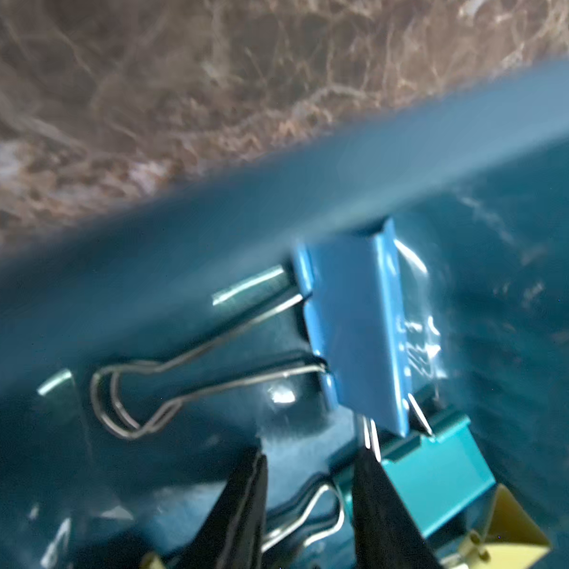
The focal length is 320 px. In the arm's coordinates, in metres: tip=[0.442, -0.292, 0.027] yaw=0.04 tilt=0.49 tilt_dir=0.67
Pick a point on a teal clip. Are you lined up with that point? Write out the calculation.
Teal clip: pixel (438, 471)
Going straight down, the gripper lands at: (302, 452)
Offset right in the picture: about 0.045 m
Offset up in the picture: about -0.012 m
Picture right, in the arm's axes = (cos(yaw), sin(yaw)) = (cos(0.04), sin(0.04)) = (0.999, 0.040)
Picture up, in the arm's axes = (-sin(yaw), cos(yaw)) = (-0.040, 0.999)
Move = offset right * picture right + offset up * picture up = 0.045 * (0.999, 0.040) + (-0.012) * (-0.040, 0.999) = (0.045, -0.010) m
Goal = tip + move = (0.442, -0.292) + (0.045, -0.010) = (0.487, -0.302) m
Length of the move = sqrt(0.045^2 + (-0.010)^2) = 0.046 m
Lined up (within 0.02 m)? 0.046 >= 0.02, so no
